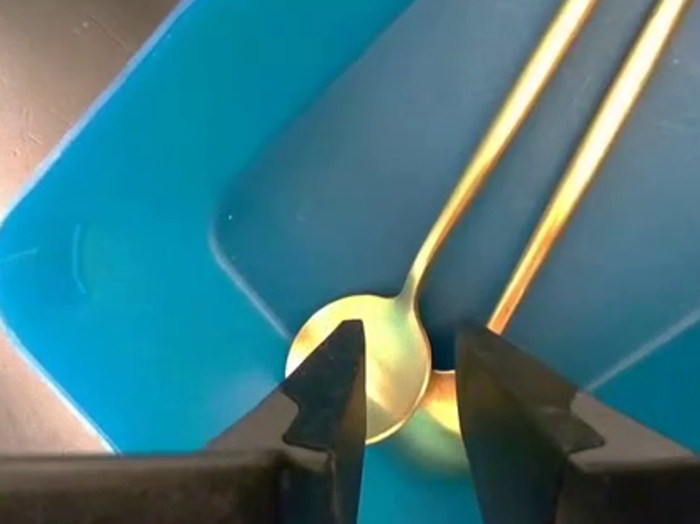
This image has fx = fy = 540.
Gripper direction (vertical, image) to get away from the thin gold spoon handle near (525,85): down.
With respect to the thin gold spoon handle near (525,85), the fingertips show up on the left side of the frame.
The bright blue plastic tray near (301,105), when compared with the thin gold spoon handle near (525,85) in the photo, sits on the left.
